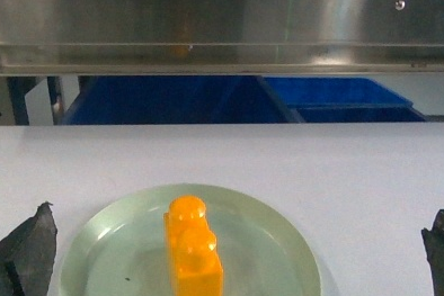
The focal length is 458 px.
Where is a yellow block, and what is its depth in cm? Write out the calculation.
Position in the image: (194, 252)
Edges: (168, 257), (217, 248)
Apparent span = sqrt((217 - 168)^2 + (257 - 248)^2) = 50 px
Physical span: about 3.3 cm
Distance from the camera = focal length * physical span / apparent span = 458 * 3.3 / 50 = 30.2 cm
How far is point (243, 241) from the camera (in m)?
0.362
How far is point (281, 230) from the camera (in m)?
0.362
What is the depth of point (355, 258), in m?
0.360
